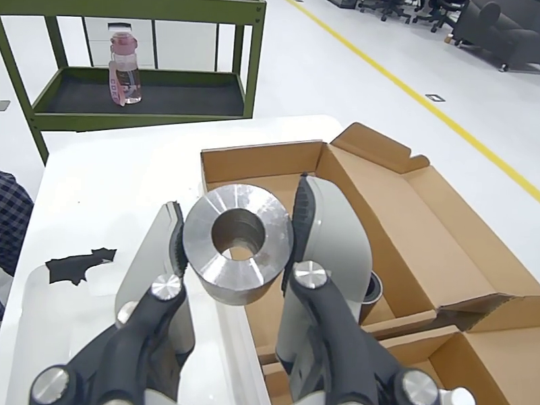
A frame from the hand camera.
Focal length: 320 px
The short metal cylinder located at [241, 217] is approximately 3.8 centimetres in width.
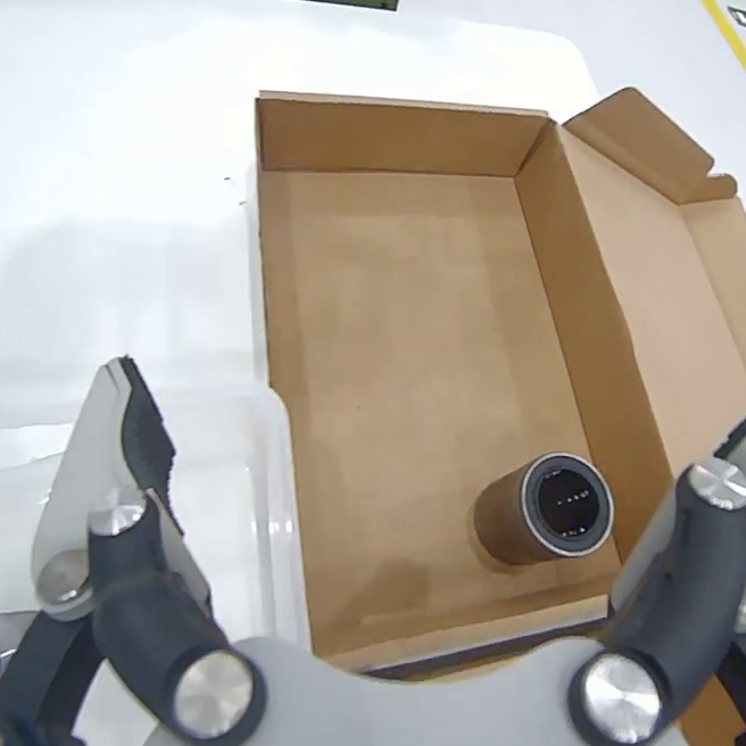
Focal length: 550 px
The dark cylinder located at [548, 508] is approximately 4.9 centimetres in width.
